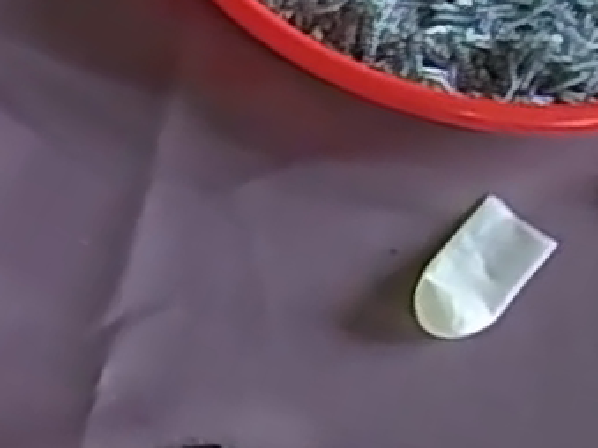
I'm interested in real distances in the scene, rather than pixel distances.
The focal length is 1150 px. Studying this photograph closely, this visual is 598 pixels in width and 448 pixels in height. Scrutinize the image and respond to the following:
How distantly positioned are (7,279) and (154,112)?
0.257 ft

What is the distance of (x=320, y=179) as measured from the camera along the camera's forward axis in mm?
375

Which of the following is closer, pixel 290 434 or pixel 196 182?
pixel 290 434

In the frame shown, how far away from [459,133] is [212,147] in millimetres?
82

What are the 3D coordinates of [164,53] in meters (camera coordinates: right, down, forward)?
(-0.046, -0.059, 0.396)

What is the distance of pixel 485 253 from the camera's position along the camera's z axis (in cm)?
37.1

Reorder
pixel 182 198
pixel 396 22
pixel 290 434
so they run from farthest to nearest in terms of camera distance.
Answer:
pixel 396 22
pixel 182 198
pixel 290 434

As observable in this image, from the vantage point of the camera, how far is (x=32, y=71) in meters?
0.39

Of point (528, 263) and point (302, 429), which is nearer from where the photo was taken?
point (302, 429)

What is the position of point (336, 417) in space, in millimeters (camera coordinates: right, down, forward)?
(10, 53, 331)

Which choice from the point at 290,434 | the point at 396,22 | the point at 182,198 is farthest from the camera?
the point at 396,22

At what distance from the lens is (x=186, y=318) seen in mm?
342

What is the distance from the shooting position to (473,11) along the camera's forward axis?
40.8cm

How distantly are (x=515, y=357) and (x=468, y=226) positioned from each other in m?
0.04

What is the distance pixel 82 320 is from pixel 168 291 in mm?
28

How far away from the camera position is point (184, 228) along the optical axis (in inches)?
14.13

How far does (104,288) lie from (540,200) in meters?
0.15

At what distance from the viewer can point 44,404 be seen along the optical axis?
0.32 metres

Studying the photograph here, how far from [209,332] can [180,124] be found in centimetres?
7.7

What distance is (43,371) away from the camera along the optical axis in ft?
1.07

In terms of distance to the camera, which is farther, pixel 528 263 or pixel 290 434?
pixel 528 263

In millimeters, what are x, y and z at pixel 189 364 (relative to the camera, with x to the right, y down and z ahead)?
(-31, 40, 331)

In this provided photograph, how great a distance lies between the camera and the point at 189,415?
32.1 cm
